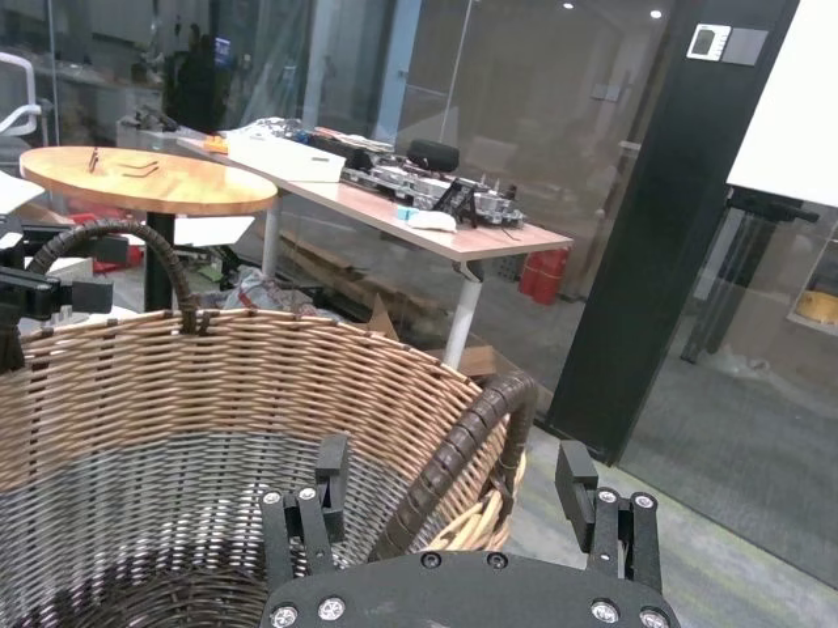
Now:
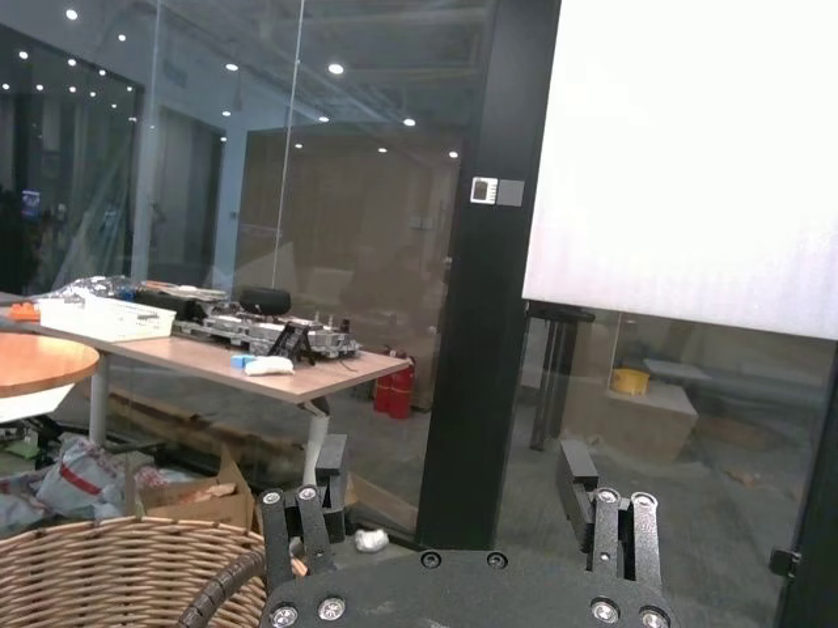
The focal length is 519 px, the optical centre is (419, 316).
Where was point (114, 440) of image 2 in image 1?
[281, 278]
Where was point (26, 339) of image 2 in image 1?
[218, 168]
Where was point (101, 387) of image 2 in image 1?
[274, 227]
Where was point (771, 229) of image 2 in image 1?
out of view
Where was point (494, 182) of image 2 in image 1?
[724, 31]
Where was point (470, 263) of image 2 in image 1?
[669, 135]
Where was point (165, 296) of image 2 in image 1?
[336, 142]
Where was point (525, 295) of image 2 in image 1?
[731, 179]
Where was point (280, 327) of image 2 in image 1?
[446, 185]
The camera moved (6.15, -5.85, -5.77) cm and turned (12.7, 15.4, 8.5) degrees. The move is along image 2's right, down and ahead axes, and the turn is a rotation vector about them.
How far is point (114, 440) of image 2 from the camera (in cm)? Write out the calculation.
Same point in image 1: (281, 278)
Lens distortion: small
Without the rotation = (281, 278) rotated by (-12.7, -15.4, -8.5) degrees = (117, 432)
Parallax in y = 432 - 440 = -8 px, too small to triangulate
Estimated depth ~ 234.7 cm
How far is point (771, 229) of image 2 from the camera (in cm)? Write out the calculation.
Same point in image 1: out of view, so can't triangulate
Estimated depth ~ 142.5 cm
